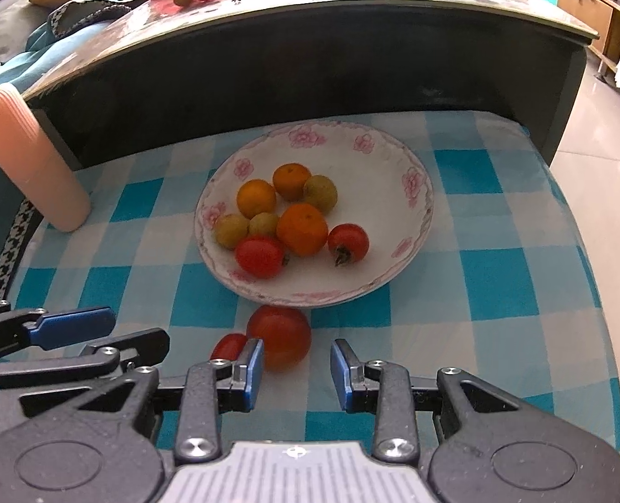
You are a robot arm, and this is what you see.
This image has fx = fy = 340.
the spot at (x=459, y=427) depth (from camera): 6.1 cm
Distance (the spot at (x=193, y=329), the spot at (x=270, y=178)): 14.8 cm
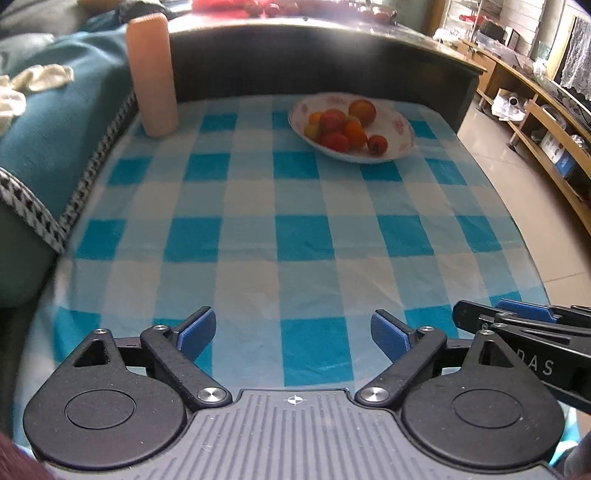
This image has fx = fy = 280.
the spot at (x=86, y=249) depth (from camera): 24.1 cm
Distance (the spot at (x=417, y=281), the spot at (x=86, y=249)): 35.4 cm
